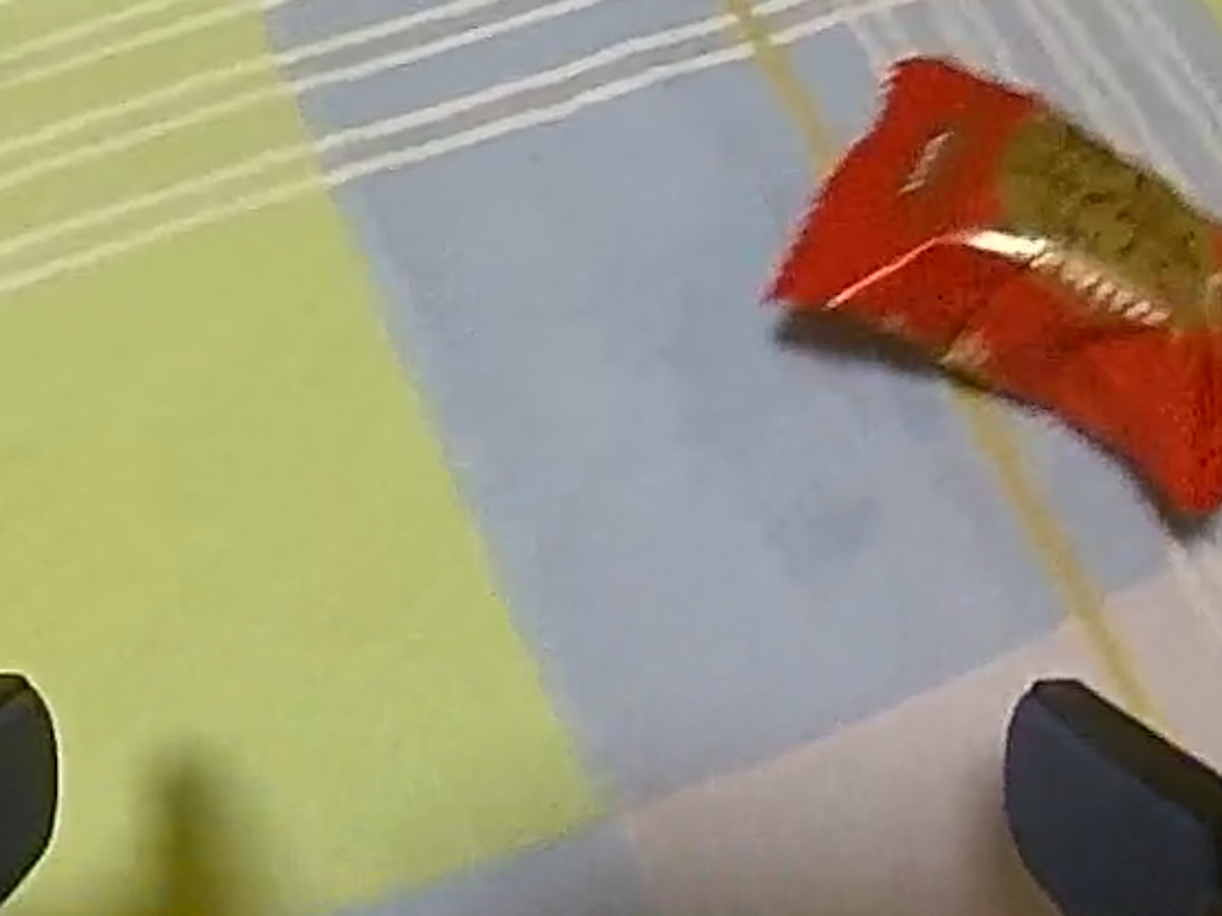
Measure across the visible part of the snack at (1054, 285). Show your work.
Real span ~ 3.8 cm
Endpoints: (999, 396), (1122, 149)
Apparent span = sqrt((1122 - 999)**2 + (396 - 149)**2) = 276 px
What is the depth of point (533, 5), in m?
0.26
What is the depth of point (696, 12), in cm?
25.6
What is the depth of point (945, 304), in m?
0.21
